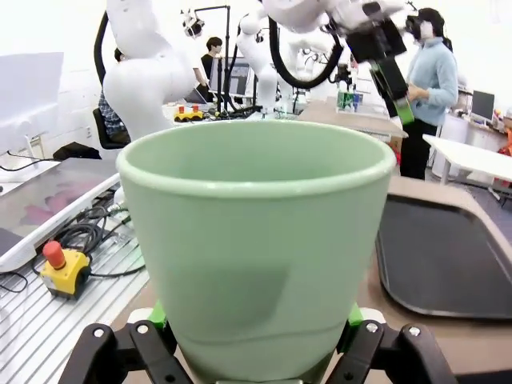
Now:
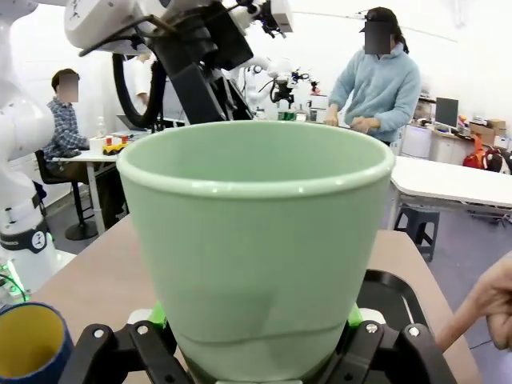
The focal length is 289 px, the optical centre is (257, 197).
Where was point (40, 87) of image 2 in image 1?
hidden
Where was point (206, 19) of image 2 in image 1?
[384, 27]
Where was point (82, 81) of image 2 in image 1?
hidden
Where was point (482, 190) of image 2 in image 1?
out of view
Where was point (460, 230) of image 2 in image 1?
[490, 217]
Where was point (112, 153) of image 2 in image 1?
[185, 120]
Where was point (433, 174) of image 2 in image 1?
[475, 155]
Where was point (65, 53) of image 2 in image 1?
hidden
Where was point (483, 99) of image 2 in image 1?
out of view
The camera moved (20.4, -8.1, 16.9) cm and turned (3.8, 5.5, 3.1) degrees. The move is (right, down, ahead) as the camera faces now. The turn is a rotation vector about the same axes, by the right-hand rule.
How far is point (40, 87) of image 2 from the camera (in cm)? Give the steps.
In image 1: hidden, so can't triangulate
Depth ≈ 219.8 cm
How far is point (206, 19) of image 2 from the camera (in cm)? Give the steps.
In image 1: (384, 27)
Lens distortion: too large to triangulate
Depth ≈ 24.9 cm
